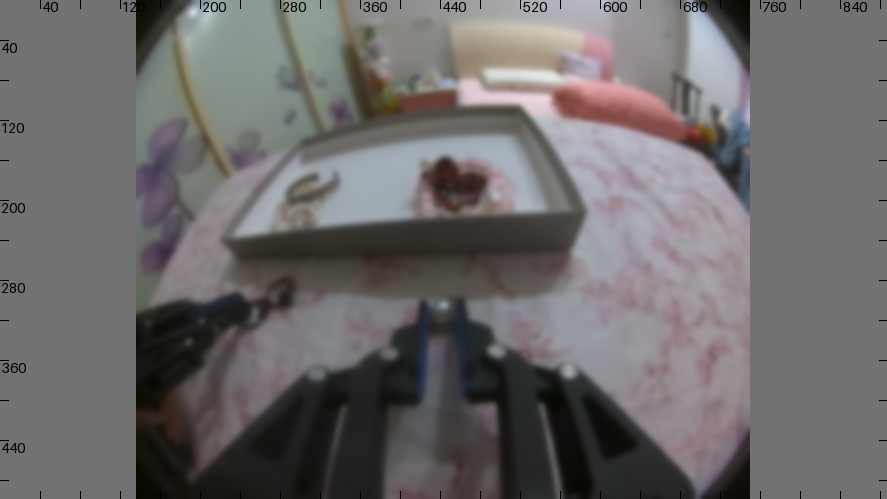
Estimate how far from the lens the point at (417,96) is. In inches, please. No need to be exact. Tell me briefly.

Depth: 62 inches.

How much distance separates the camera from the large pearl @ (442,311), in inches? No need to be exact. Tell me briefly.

Estimated at 5 inches.

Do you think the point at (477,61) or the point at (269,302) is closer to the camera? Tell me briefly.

The point at (269,302).

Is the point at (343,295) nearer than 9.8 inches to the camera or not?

Yes.

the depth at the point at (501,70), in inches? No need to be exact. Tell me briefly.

Looks like 57 inches.

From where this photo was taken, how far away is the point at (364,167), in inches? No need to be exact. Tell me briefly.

10 inches or so.

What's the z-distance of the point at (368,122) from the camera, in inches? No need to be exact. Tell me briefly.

11 inches.

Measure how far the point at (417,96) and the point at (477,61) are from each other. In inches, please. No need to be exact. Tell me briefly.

Close to 25 inches.

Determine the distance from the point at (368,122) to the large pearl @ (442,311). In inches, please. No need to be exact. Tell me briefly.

Roughly 11 inches in a straight line.

